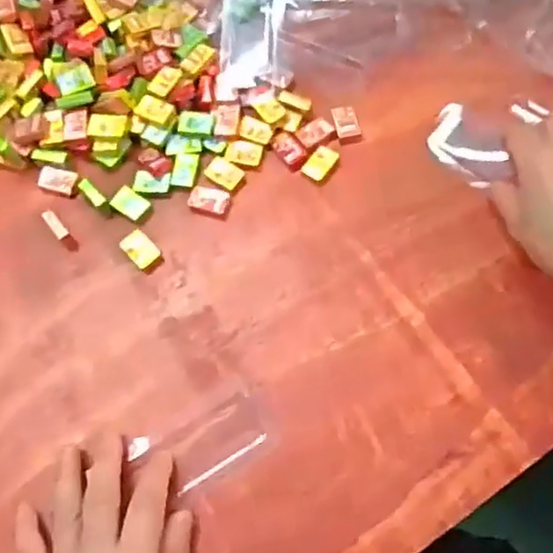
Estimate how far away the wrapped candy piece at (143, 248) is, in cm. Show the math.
Edge pixels: (126, 236), (155, 266)
Real span ≈ 2.9 cm
Span in pixels = √((155 − 126)² + (266 − 236)²) = 42 px
Focal length ≈ 670 px
Depth = focal length × real span ÷ span in pixels = 670 × 2.9 ÷ 42 = 46.3 cm
